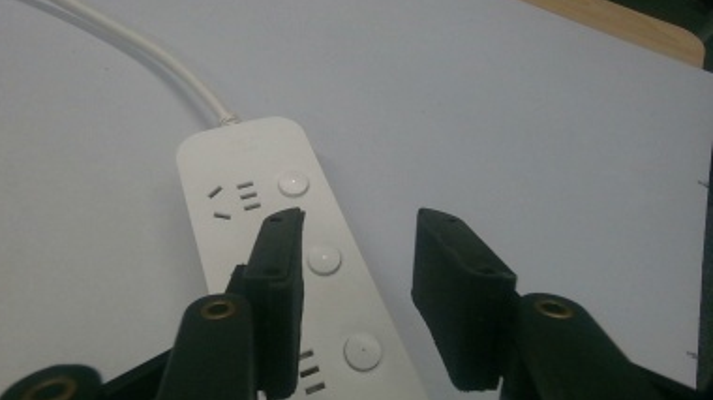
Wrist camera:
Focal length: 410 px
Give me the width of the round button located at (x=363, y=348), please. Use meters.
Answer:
Something like 0.014 meters.
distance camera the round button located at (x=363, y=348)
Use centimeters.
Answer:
Maybe 15.6 centimeters.
